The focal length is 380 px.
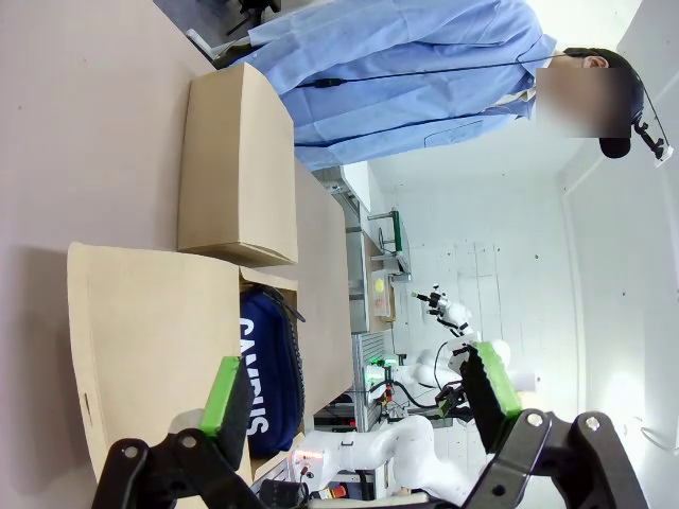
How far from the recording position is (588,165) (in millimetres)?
2912

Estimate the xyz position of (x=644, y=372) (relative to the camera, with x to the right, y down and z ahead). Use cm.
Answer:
(220.1, 81.2, 206.6)

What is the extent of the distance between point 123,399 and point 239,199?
0.248 metres

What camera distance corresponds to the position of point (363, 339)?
6.910 ft

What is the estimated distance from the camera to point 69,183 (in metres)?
0.275

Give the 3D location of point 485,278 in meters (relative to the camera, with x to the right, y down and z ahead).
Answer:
(1.354, 0.169, 3.402)

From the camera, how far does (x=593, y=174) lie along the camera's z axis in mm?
2844

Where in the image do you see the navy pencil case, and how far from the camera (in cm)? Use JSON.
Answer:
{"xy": [271, 370], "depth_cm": 47.4}

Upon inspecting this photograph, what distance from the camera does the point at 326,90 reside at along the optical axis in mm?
760

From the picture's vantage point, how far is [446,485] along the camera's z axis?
2.815 ft

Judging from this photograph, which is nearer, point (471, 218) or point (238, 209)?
point (238, 209)

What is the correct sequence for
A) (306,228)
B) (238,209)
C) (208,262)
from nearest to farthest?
(208,262), (238,209), (306,228)

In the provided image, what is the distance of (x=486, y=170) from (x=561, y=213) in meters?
0.900

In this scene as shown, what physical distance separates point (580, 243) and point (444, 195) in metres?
1.426

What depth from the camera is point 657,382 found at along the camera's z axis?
6.257 ft

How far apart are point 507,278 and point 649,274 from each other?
1407 mm

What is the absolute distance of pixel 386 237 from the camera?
2660 mm

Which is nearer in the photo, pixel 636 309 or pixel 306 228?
pixel 306 228
